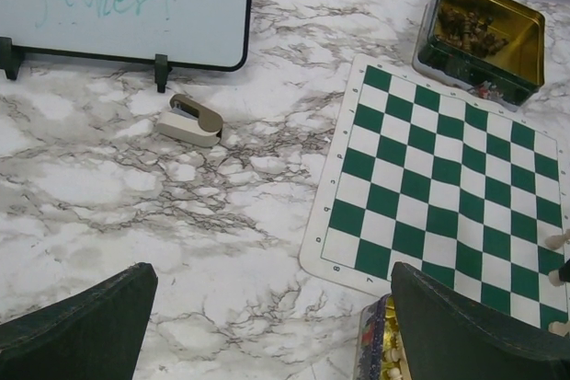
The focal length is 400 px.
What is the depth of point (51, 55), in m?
0.436
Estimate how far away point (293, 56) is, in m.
0.519
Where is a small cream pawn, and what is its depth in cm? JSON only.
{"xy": [554, 241], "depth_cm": 47.7}
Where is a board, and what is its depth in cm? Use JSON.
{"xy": [126, 28], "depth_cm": 41.3}
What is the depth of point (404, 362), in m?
0.368
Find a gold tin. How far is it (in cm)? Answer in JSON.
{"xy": [503, 75], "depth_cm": 53.0}
